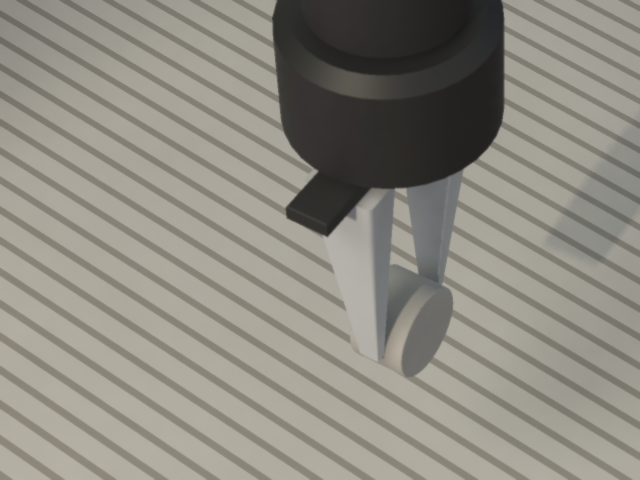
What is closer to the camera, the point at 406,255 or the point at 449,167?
the point at 449,167

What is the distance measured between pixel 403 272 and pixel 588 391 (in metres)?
0.144

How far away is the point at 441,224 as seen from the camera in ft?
2.637

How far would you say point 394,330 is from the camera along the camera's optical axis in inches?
31.79

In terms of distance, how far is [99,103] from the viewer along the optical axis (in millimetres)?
1030

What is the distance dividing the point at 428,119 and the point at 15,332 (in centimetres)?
29.6

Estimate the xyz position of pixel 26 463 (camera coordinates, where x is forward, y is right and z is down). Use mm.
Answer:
(905, -112, 85)

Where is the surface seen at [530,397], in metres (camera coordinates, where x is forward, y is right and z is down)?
(0.930, 0.083, 0.062)

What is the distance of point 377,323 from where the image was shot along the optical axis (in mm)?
791

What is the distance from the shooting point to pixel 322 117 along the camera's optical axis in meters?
0.711

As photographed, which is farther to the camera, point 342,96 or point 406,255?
point 406,255

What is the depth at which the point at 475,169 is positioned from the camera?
1.009 meters

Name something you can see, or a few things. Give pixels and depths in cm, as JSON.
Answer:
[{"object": "cylinder", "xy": [412, 321], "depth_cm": 80.5}]

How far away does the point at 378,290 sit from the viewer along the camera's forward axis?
0.776 metres

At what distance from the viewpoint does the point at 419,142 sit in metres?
0.711

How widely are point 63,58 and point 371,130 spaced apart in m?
0.368

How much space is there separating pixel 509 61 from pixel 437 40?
35.8 centimetres

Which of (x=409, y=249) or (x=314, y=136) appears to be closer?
(x=314, y=136)
